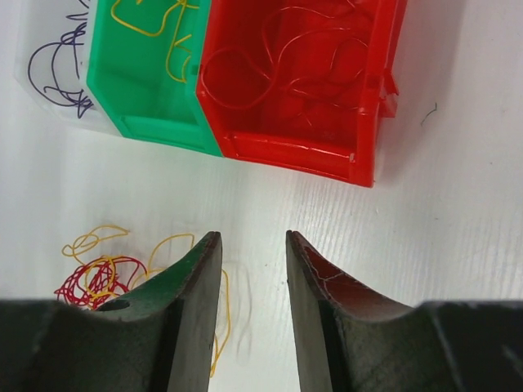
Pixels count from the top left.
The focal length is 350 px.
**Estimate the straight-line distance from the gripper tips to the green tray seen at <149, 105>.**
Roughly 24.8 cm

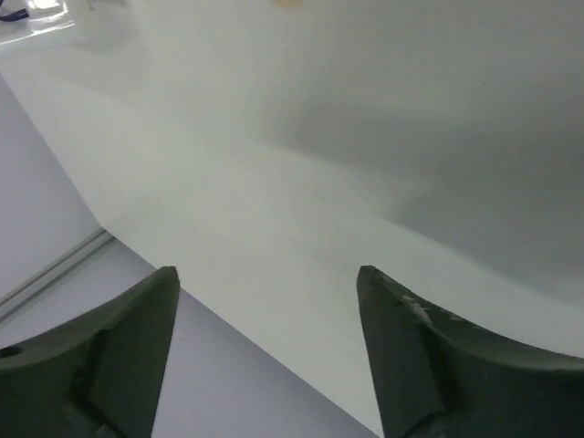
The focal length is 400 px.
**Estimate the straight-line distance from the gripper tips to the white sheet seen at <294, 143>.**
Roughly 6.3 cm

